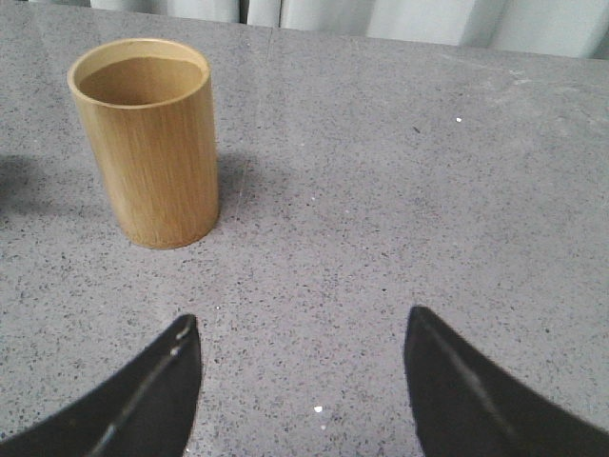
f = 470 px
Looking through the wrist camera, the vertical separation between the gripper's forward line and the bamboo holder at [143, 89] is 3.9cm up.
